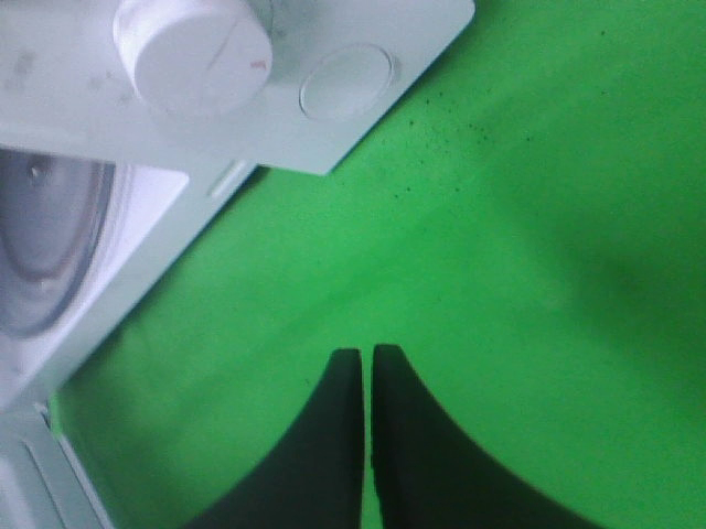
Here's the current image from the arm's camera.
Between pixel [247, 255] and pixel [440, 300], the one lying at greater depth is pixel [247, 255].
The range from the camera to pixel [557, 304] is 7 inches.
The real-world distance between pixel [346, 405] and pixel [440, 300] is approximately 5 inches.
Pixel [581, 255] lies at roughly 7 inches from the camera.
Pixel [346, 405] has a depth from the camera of 4 inches.
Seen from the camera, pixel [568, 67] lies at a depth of 7 inches.
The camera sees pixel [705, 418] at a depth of 6 inches.
